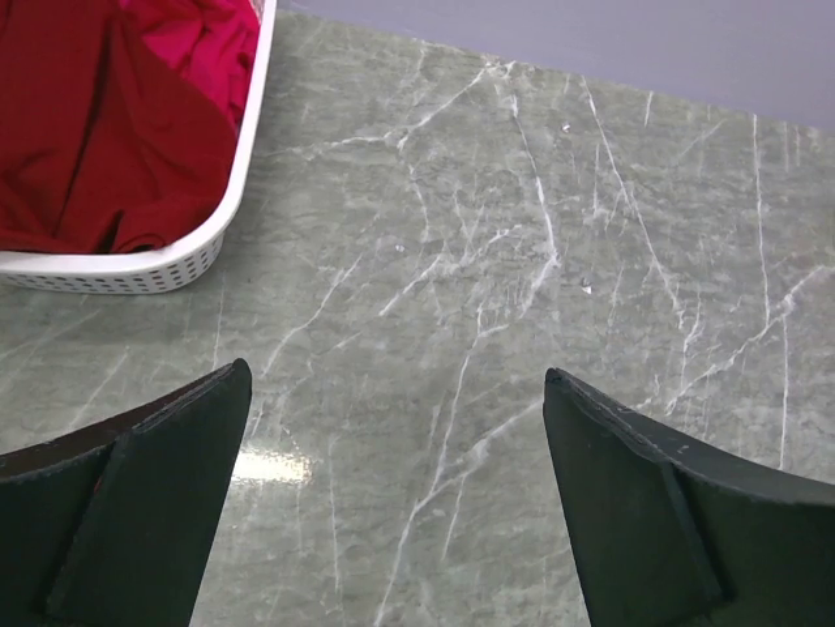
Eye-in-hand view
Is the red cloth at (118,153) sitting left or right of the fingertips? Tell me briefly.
Left, I think.
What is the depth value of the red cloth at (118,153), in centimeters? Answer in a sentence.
It's about 35.4 centimetres away.
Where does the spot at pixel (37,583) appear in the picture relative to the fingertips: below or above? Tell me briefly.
In the picture, the spot at pixel (37,583) is below the fingertips.
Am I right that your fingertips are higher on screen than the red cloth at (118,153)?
No.
